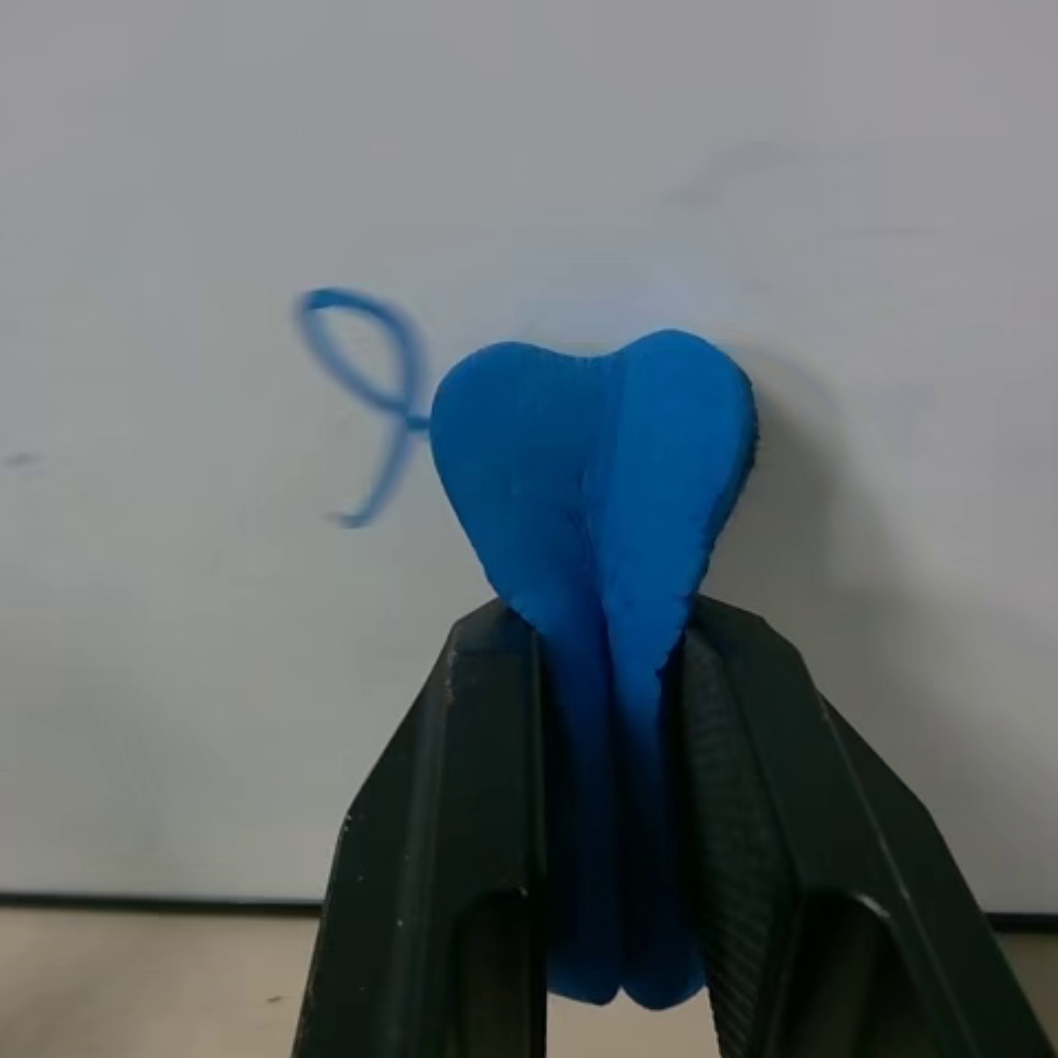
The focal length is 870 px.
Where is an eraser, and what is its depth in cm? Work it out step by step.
Position in the image: (598, 477)
Opposite edges: (594, 358), (594, 1003)
Apparent size = 1003 - 358 = 645 px
True size ≈ 6.3 cm
Distance from the camera = focal length × true size / apparent size = 870 × 6.3 / 645 = 8.5 cm
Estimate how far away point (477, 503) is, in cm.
9.0
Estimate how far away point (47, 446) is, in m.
0.116
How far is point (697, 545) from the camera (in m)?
0.085
